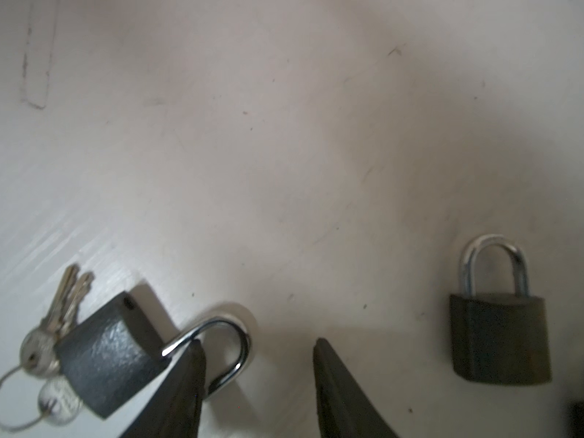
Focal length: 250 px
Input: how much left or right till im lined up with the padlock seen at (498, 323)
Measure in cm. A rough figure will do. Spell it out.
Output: nine centimetres right
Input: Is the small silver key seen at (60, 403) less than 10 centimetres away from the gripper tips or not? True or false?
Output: true
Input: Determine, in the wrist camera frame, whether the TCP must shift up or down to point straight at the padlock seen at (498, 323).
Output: up
